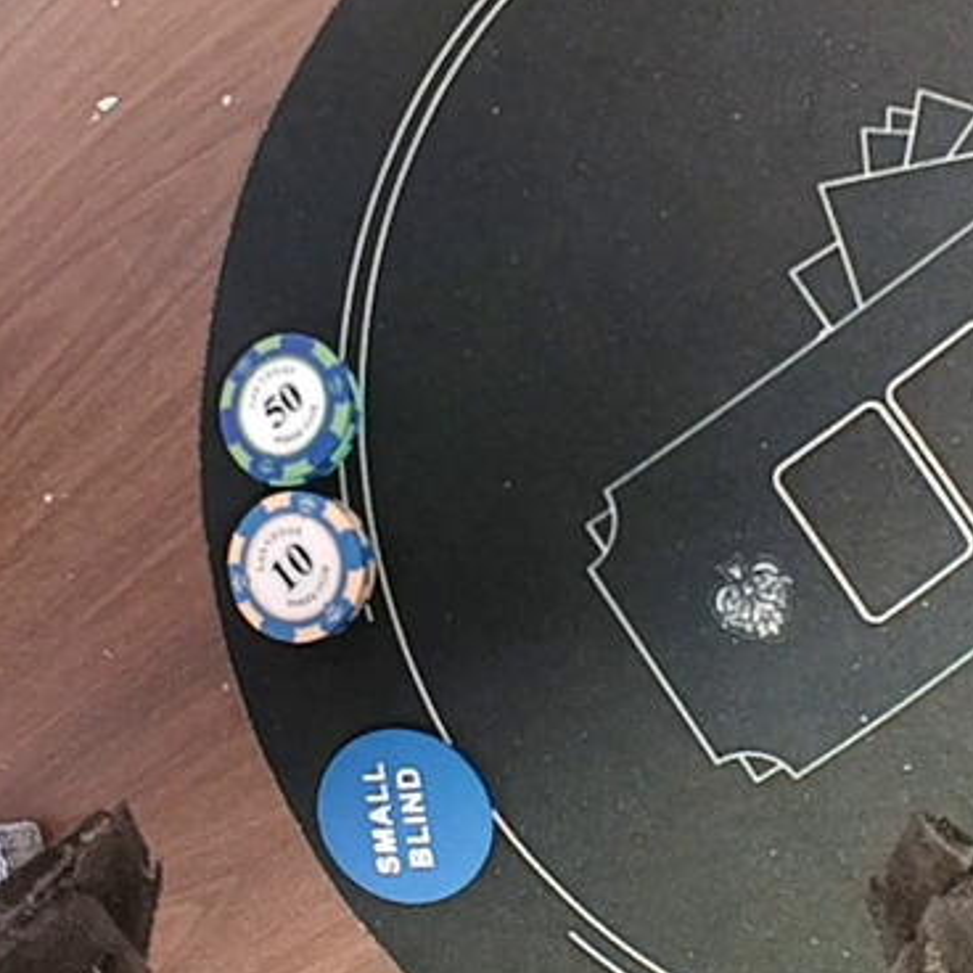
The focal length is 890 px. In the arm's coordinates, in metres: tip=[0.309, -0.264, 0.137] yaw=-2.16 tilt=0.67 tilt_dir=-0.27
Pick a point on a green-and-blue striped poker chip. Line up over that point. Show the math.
Green-and-blue striped poker chip: pixel (289, 392)
Going straight down, the gripper lands at: (633, 733)
Offset right in the image ~ -0.089 m
Offset up in the image ~ 0.088 m
Image right, in the arm's axes = (cos(yaw), sin(yaw)) = (cos(-2.16), sin(-2.16)) = (-0.556, -0.831)
Image up, in the arm's axes = (-sin(yaw), cos(yaw)) = (0.831, -0.556)
Move = offset right * image right + offset up * image up = -0.089 * (-0.556, -0.831) + 0.088 * (0.831, -0.556) = (0.123, 0.025) m
Goal = tip + move = (0.309, -0.264) + (0.123, 0.025) = (0.432, -0.239) m
Length of the move = sqrt(0.123**2 + 0.025**2) = 0.126 m
Lined up to begin with (within 0.02 m)? 0.126 >= 0.02, so no
